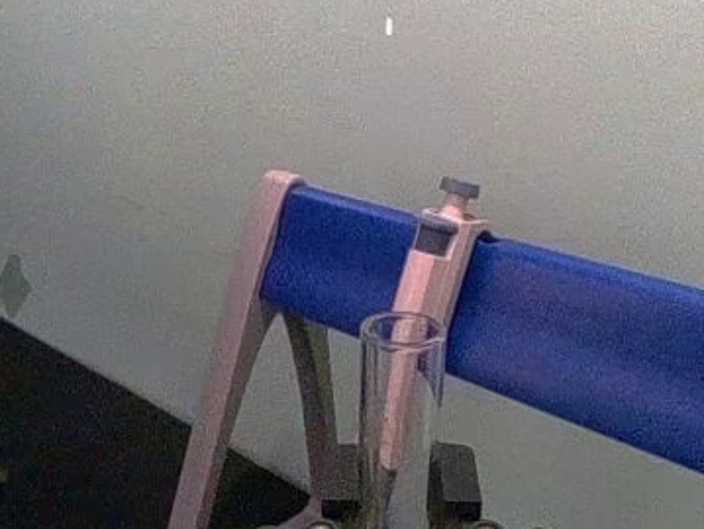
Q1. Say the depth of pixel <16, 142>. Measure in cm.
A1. Approx. 81.0 centimeters.

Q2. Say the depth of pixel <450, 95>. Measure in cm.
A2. Approx. 47.8 centimeters.

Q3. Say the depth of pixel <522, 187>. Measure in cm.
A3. Approx. 46.0 centimeters.

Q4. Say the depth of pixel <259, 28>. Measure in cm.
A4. Approx. 56.7 centimeters.

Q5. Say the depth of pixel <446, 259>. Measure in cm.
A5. Approx. 34.2 centimeters.

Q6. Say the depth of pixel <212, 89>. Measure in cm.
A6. Approx. 61.2 centimeters.

